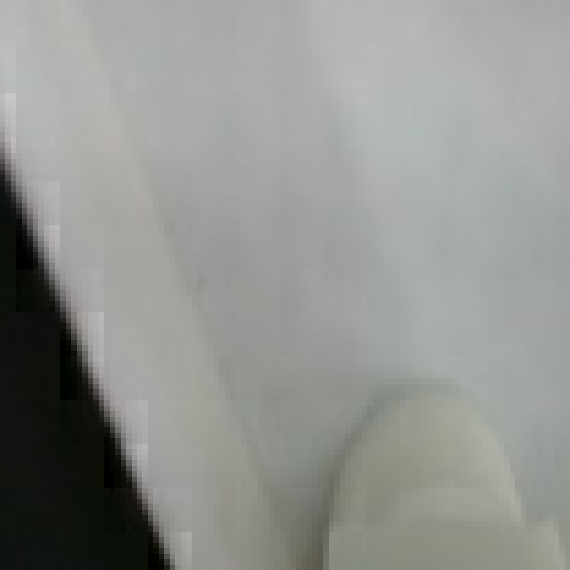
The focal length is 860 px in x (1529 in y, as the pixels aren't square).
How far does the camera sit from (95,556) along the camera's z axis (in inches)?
5.65

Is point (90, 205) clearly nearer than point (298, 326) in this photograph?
Yes

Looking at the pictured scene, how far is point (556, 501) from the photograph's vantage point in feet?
0.457

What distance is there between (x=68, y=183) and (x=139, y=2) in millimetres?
27

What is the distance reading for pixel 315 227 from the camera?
0.441 ft

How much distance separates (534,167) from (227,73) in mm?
48

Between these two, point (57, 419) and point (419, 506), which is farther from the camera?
point (57, 419)

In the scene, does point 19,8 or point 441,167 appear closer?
point 19,8

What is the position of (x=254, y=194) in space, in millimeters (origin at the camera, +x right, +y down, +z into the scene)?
(-4, -8, 134)

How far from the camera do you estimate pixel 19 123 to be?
0.351 feet

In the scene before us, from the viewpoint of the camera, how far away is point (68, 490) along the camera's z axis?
14.2 cm

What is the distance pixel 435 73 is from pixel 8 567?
80 millimetres

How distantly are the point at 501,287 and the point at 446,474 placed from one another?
24 millimetres

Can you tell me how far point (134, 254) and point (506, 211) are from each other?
0.184 feet

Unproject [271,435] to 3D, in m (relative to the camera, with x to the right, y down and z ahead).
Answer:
(-0.002, 0.014, 0.139)

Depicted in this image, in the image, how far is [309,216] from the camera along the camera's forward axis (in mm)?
134

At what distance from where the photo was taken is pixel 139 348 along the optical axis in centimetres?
11.3

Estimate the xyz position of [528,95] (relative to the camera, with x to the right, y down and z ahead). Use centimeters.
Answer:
(3.7, -1.7, 13.1)

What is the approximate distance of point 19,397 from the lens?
0.140 m

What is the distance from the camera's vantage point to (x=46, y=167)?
108 millimetres

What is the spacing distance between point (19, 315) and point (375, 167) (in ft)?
0.180
